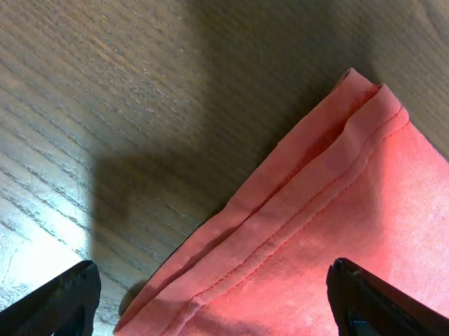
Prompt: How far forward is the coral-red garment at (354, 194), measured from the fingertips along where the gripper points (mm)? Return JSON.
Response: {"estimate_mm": 53}

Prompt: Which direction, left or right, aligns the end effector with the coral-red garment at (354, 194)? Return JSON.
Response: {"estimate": "right"}

